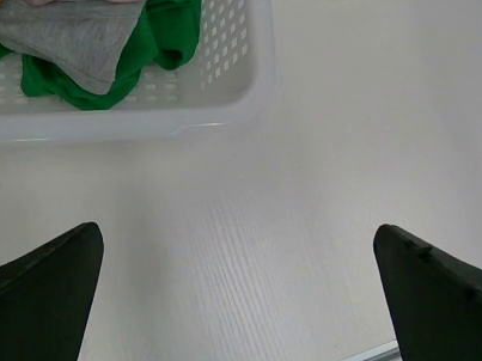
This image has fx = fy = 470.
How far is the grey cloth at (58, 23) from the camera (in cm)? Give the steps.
True size: about 7.6 cm
Endpoints: (1, 0), (122, 49)
Size in pixels = sqrt((122 - 1)^2 + (49 - 0)^2) = 131 px
Distance = focal length * true size / size in pixels = 470 * 7.6 / 131 = 27.3 cm
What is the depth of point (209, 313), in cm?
35.5
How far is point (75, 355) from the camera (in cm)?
12.6
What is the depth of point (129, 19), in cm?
29.4
